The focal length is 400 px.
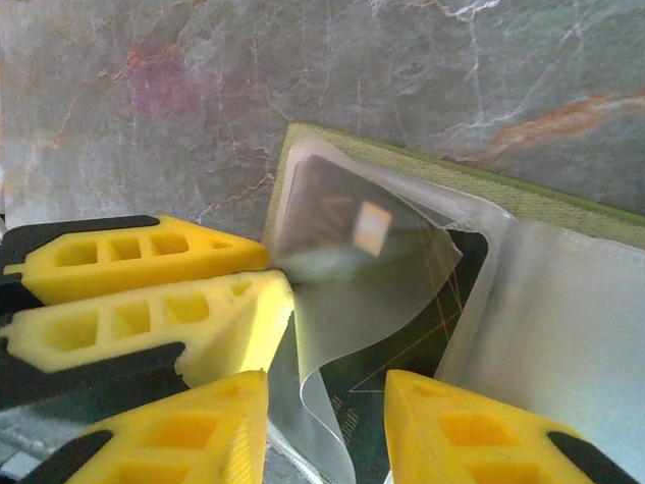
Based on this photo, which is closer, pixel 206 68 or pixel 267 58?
pixel 267 58

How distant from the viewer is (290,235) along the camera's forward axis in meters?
0.12

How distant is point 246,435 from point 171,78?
0.16 meters

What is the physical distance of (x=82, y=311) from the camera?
8.9 centimetres

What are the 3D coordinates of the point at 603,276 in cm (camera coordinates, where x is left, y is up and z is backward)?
(-5.0, -0.6, -6.9)

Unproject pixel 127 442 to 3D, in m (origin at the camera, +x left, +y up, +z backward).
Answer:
(0.030, -0.031, -0.062)

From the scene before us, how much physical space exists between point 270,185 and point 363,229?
48 millimetres

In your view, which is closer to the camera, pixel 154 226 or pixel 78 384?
pixel 78 384

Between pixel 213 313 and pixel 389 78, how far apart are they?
7.3 cm

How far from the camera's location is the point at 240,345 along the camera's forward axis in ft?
0.32

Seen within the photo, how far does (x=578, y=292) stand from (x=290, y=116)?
0.304ft

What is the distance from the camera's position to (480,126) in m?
0.09

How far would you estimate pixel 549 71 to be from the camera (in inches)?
3.00

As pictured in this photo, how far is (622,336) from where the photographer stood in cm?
6.8

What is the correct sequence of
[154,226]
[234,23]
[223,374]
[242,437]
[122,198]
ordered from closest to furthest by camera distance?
[242,437], [223,374], [154,226], [234,23], [122,198]

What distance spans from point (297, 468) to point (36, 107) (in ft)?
1.16

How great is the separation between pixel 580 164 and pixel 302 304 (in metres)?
0.08

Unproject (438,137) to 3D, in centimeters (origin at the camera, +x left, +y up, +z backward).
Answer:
(-2.7, 2.5, -9.3)

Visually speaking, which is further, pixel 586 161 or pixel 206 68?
pixel 206 68

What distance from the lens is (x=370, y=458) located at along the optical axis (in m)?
0.11

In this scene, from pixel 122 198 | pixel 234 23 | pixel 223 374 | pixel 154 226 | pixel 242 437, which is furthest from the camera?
pixel 122 198

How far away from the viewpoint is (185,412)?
7.1 cm

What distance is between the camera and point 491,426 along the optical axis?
0.07m
